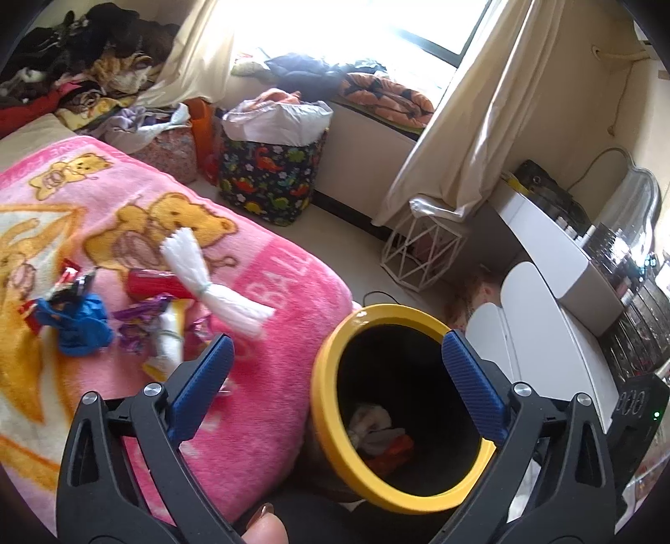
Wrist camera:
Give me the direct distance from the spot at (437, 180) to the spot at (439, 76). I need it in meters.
About 1.125 m
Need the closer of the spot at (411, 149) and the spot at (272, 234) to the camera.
The spot at (272, 234)
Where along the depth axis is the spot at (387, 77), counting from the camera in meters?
About 1.166 m
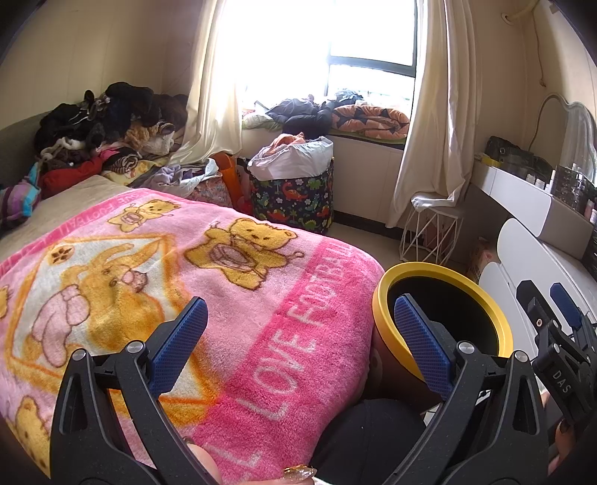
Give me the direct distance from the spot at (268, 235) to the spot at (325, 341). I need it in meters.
About 0.274 m
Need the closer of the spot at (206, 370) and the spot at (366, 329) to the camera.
The spot at (206, 370)
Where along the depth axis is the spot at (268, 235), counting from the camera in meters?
About 0.493 m
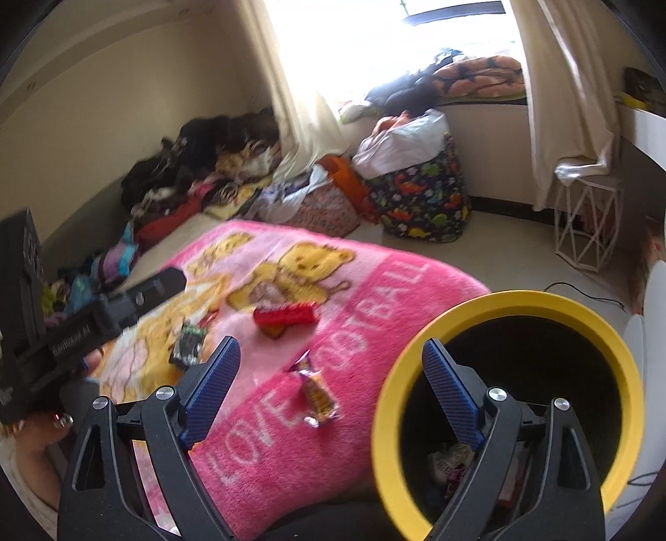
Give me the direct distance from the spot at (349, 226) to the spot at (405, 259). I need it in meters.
About 1.247 m
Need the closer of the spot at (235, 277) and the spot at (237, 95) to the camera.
The spot at (235, 277)
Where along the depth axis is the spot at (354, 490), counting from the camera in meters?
About 0.195 m
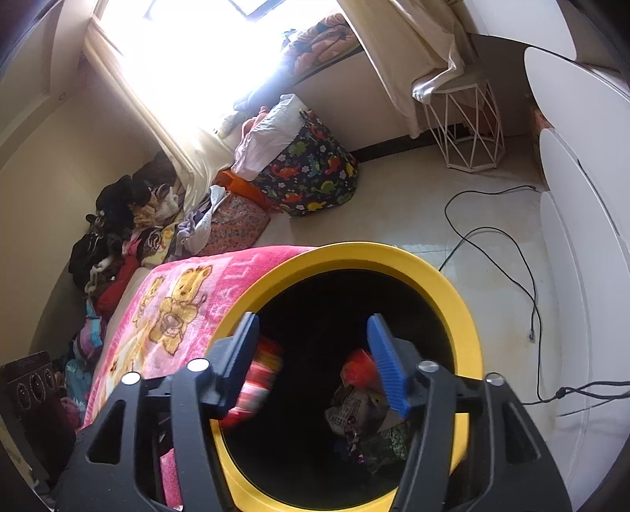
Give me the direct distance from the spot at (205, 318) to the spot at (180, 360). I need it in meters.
About 0.091 m
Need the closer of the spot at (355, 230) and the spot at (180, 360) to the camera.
The spot at (180, 360)
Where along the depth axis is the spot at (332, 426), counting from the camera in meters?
About 0.300 m
